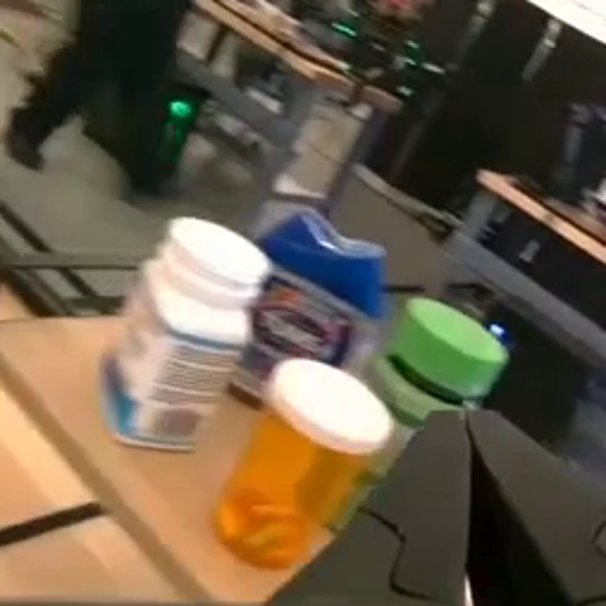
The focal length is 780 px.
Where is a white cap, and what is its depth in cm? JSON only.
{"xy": [320, 397], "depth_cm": 27.1}
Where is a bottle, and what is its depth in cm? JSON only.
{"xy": [172, 359], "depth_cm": 28.8}
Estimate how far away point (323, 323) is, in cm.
35.4
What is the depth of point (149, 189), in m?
3.56
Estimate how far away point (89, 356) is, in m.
0.34
